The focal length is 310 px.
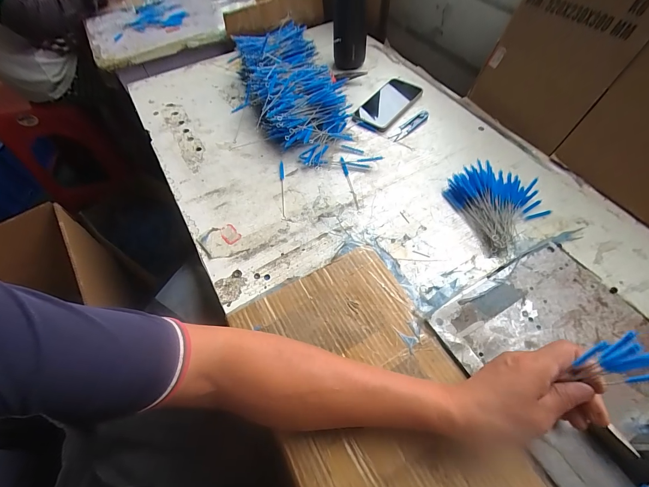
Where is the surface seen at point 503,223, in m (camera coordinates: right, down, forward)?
(0.266, -0.030, 0.457)

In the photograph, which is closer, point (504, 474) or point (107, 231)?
point (504, 474)

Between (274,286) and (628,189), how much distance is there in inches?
22.48

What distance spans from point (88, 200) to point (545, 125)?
1.534 meters

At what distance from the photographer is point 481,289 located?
0.402 m

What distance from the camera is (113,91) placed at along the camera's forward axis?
3.558 ft

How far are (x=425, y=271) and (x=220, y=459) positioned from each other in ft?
1.195

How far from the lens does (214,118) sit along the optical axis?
0.643 metres

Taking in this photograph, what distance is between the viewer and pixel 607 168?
50.5 cm

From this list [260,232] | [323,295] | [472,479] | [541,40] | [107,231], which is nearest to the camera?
[472,479]

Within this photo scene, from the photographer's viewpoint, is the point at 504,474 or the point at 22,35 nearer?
the point at 504,474

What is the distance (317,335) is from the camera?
386mm

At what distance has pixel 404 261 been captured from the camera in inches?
17.34

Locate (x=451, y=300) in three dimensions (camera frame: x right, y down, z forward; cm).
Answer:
(16.4, 7.3, 39.8)

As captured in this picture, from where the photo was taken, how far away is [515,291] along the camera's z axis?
0.400 meters

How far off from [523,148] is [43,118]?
146.4 centimetres

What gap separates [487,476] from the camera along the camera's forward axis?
298 millimetres

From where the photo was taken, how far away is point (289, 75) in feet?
1.958

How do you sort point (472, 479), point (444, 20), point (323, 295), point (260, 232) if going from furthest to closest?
point (444, 20) > point (260, 232) > point (323, 295) > point (472, 479)

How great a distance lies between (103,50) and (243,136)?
0.501 m

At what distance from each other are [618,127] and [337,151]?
0.444m

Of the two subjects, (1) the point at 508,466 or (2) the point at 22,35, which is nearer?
(1) the point at 508,466

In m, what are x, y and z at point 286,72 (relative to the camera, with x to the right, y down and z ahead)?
(-0.074, -0.332, 0.601)
